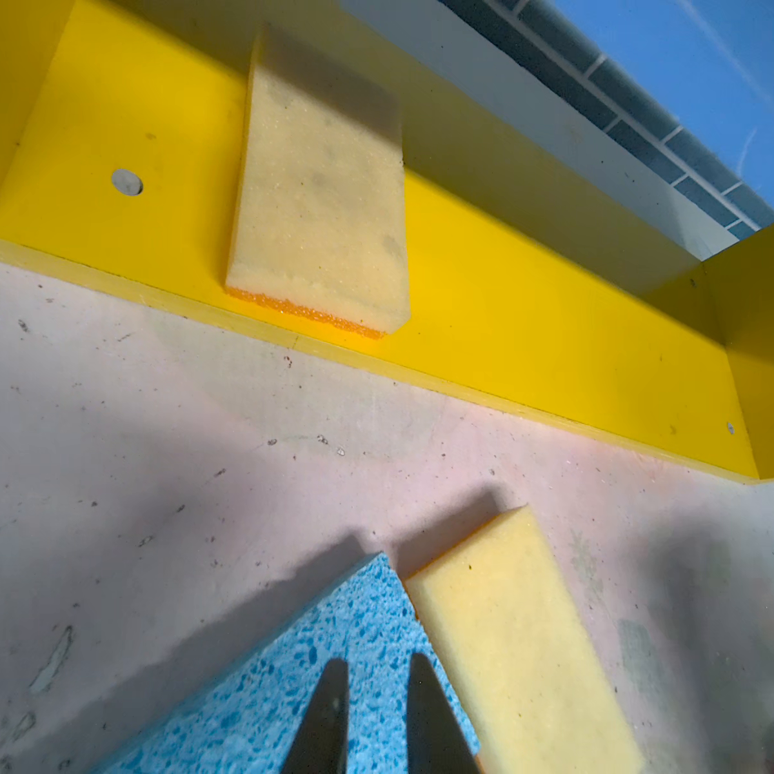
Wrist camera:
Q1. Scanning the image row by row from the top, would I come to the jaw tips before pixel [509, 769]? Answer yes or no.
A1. Yes.

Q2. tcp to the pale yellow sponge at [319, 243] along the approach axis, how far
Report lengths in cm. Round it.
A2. Still 11 centimeters.

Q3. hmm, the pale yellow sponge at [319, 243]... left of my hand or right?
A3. left

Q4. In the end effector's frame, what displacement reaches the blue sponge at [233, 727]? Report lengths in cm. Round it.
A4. Go 4 centimeters left, 4 centimeters down and 1 centimeter forward.

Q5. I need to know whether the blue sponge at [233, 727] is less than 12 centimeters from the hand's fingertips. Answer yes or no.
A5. Yes.

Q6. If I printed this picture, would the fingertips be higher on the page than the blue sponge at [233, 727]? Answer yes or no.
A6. Yes.

